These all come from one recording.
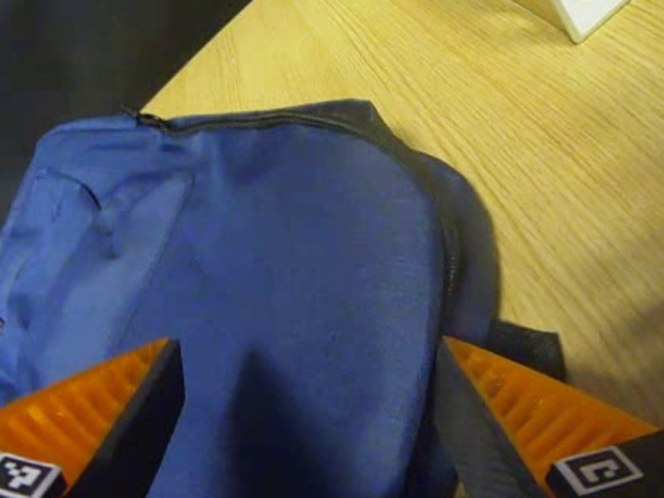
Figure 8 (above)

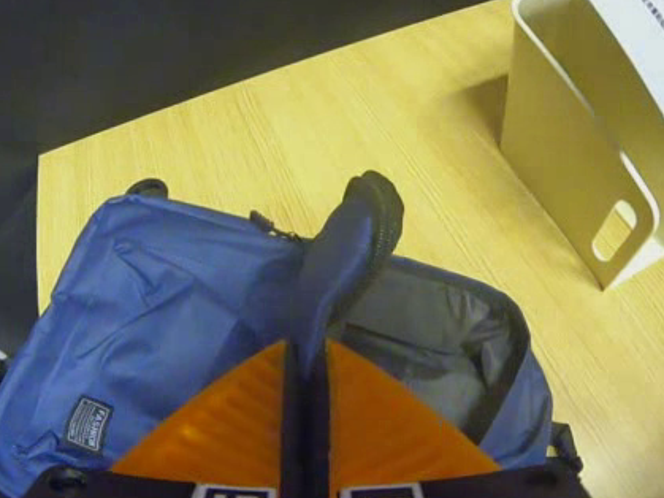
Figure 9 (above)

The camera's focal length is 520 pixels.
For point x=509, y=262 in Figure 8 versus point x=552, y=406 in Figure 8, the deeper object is point x=509, y=262 in Figure 8.
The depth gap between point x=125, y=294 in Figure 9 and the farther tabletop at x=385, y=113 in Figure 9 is 0.209 metres.
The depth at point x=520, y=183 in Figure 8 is 0.235 metres.
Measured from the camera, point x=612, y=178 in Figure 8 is 0.202 metres away.
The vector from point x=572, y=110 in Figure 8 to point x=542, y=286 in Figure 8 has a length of 0.104 metres.
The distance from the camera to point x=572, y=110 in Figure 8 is 0.229 metres.
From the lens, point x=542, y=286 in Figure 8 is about 0.206 metres away.
